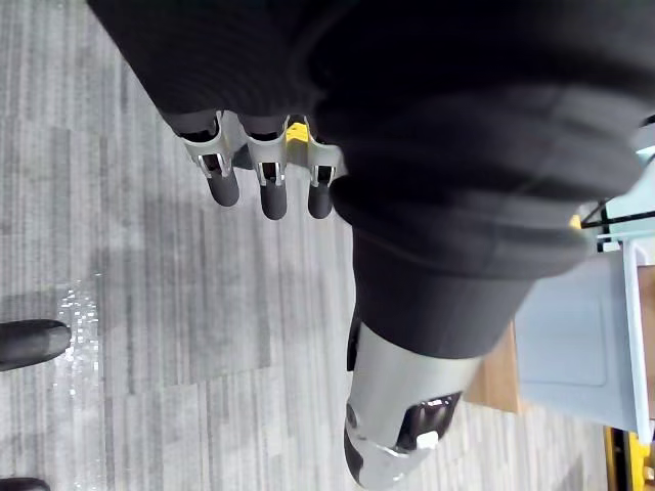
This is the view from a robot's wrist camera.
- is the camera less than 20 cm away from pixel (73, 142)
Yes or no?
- no
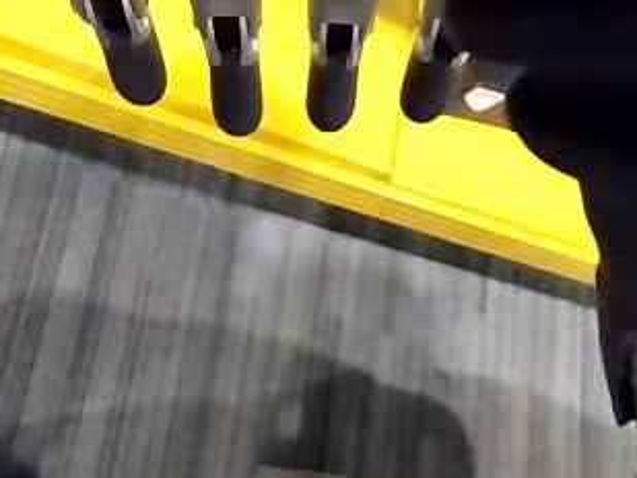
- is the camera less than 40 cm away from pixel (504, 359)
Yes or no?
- no
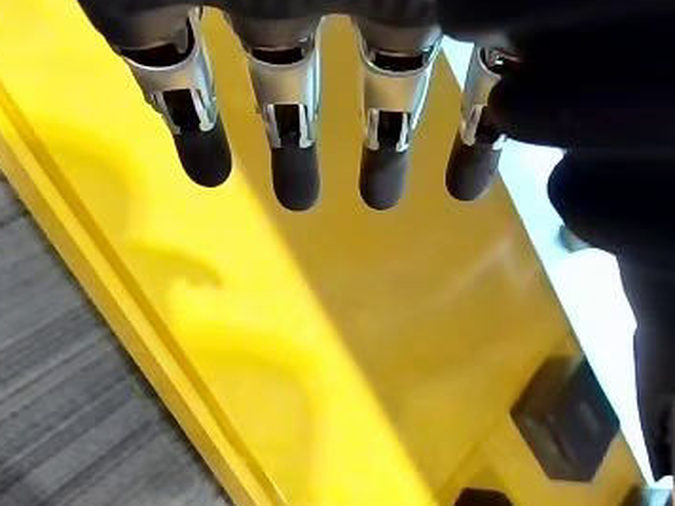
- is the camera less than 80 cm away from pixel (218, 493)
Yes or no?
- yes
